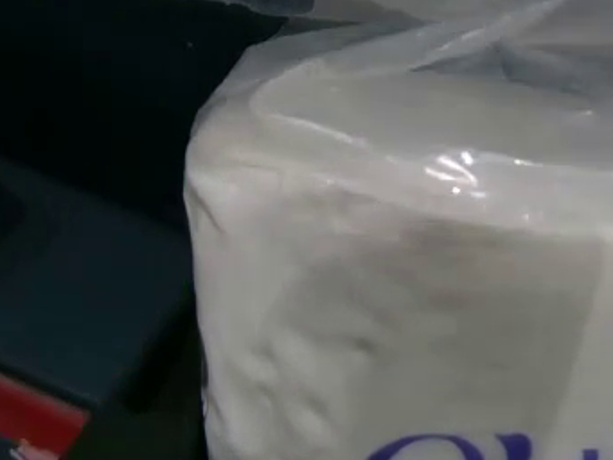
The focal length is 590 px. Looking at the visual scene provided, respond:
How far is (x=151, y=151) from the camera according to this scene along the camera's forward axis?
464 millimetres

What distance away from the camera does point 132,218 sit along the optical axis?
0.439 m

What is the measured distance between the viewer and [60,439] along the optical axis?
0.360m

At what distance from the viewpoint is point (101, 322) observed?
0.388 meters

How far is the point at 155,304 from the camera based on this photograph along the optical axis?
1.310 ft

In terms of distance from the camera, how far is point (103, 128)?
470mm

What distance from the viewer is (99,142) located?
18.51 inches

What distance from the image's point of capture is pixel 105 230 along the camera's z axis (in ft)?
1.407
